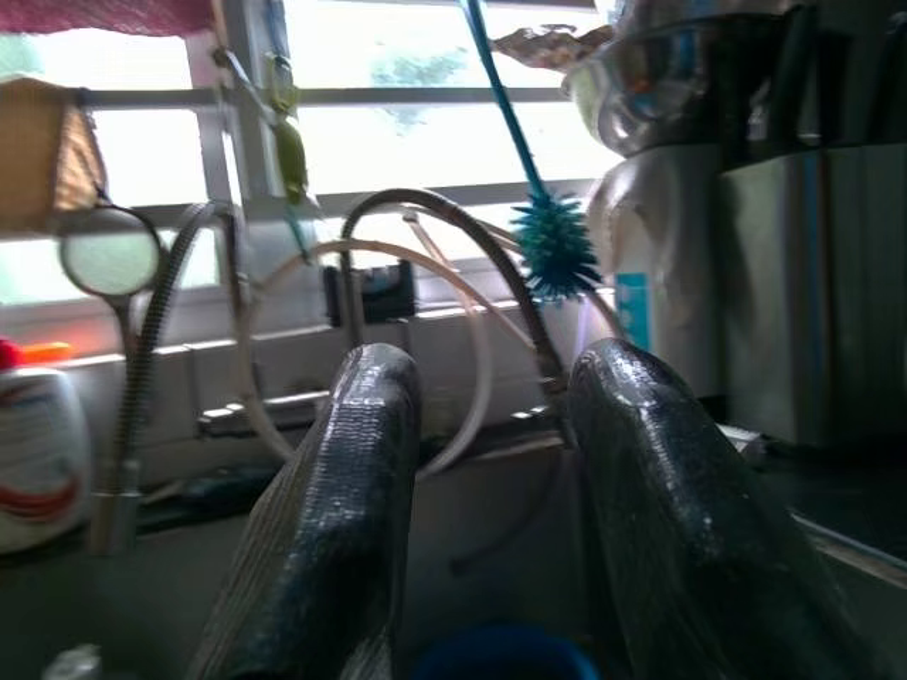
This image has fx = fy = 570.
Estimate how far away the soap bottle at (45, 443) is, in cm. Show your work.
Physical span ≈ 13.3 cm
Endpoints: (45, 369), (45, 541)
Span in pixels = 541 - 369 = 172 px
Distance = focal length * physical span / span in pixels = 570 * 13.3 / 172 = 44.1 cm
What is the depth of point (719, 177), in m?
0.480
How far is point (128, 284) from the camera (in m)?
0.497
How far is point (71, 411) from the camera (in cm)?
46.0
